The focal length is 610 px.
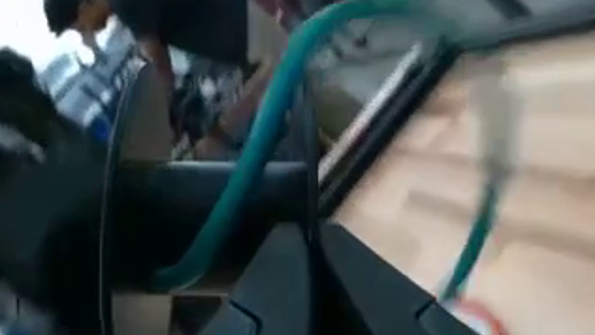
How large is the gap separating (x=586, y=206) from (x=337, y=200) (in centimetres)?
37.5

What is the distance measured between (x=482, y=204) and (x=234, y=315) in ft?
1.486

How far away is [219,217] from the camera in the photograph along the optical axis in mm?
121

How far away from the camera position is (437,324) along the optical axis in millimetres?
70

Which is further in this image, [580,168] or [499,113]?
[499,113]

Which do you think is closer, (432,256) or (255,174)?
(255,174)

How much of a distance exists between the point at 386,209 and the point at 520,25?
236 millimetres

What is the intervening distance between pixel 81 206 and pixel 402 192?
439 mm

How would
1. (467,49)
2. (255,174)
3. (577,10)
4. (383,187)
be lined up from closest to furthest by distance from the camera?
1. (255,174)
2. (577,10)
3. (383,187)
4. (467,49)

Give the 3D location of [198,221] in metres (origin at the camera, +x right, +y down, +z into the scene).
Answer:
(-0.021, 0.011, 0.126)

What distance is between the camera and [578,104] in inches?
19.03

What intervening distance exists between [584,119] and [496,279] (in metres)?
0.143

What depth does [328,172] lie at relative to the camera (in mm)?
818

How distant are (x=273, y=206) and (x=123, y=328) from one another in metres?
0.038

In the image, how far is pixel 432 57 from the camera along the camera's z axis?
2.544 ft

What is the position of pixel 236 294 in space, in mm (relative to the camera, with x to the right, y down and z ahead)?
(-8, 16, 76)

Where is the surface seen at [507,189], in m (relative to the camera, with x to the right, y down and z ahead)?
(0.162, 0.016, 0.486)

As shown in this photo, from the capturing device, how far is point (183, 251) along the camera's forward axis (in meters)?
0.124

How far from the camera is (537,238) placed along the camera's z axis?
417 mm

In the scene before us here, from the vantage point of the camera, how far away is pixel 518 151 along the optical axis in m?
0.507

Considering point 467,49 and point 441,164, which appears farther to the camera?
point 467,49

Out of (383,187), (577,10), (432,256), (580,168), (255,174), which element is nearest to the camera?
(255,174)

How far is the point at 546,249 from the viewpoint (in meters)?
0.401
